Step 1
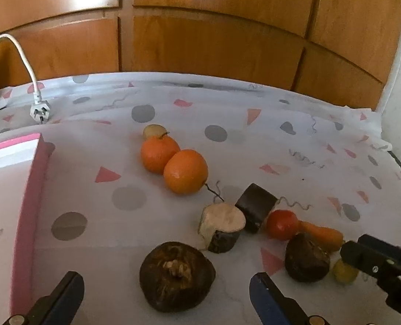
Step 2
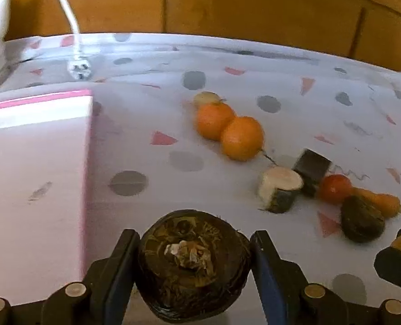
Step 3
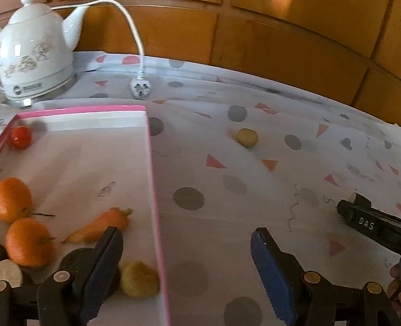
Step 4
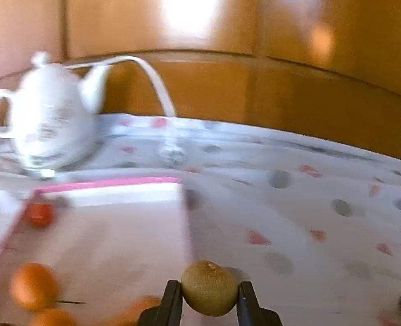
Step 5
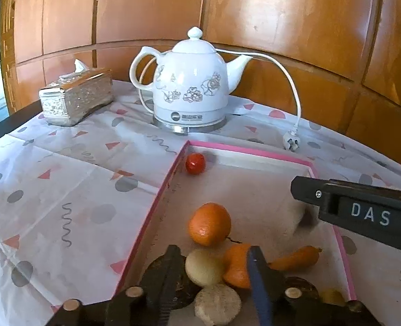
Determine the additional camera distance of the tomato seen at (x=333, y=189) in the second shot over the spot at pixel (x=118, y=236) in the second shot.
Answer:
roughly 3.9 cm
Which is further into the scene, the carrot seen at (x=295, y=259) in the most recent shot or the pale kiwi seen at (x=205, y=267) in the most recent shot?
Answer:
the carrot
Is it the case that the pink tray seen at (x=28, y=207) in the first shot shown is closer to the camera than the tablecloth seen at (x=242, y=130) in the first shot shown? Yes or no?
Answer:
yes
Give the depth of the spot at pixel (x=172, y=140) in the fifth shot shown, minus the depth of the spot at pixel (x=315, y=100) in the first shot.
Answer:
-15.3 cm
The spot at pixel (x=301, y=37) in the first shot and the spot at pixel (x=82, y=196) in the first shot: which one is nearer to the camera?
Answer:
the spot at pixel (x=82, y=196) in the first shot
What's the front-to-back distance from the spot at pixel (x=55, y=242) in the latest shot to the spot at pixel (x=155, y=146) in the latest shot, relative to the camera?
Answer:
roughly 15.5 cm
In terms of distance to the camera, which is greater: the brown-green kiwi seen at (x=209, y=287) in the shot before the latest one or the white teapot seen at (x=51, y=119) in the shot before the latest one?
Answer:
the white teapot
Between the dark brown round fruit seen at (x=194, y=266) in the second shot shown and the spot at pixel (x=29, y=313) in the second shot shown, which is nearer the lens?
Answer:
the spot at pixel (x=29, y=313) in the second shot shown
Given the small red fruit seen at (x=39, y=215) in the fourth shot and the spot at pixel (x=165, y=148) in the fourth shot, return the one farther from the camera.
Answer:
the spot at pixel (x=165, y=148) in the fourth shot
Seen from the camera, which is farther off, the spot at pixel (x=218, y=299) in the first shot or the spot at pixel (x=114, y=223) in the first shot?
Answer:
the spot at pixel (x=114, y=223) in the first shot
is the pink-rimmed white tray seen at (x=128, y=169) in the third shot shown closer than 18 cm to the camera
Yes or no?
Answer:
no
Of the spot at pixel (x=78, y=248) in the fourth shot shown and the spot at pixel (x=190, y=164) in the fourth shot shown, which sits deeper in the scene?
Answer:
the spot at pixel (x=190, y=164) in the fourth shot shown
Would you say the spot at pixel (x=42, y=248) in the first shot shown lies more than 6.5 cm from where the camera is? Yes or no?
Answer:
yes
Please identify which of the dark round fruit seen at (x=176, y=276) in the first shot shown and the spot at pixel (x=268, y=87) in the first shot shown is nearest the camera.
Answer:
the dark round fruit seen at (x=176, y=276) in the first shot shown
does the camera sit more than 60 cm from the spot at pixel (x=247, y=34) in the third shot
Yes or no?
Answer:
no
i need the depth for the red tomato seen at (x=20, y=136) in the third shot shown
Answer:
roughly 21.2 cm
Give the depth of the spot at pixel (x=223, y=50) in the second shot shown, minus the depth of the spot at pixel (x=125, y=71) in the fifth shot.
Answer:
-12.8 cm
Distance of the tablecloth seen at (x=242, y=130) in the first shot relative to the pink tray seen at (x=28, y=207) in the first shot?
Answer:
roughly 27.8 cm
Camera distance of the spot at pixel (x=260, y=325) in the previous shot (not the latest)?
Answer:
roughly 7.6 cm
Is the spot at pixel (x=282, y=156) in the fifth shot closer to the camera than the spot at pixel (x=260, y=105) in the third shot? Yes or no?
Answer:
yes
